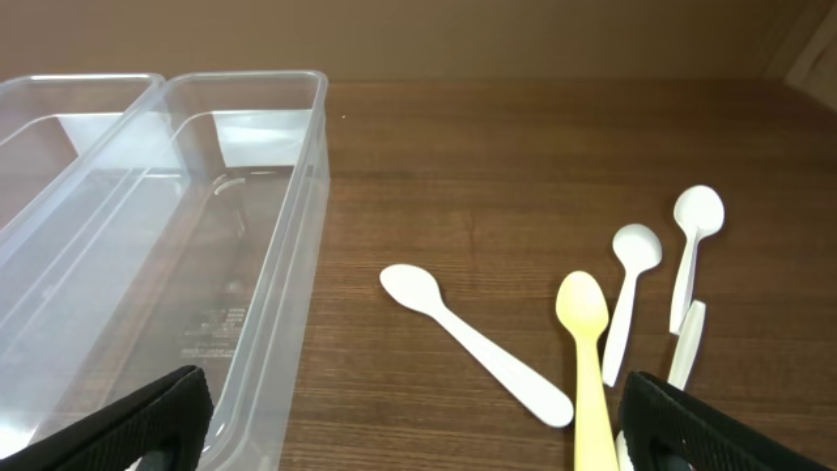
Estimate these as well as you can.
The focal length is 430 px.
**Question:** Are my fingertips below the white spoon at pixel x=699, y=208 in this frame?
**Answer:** yes

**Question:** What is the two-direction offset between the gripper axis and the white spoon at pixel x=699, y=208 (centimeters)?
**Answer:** 23.7 to the right, 5.6 down

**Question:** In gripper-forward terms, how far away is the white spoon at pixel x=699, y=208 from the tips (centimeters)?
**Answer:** 26.1

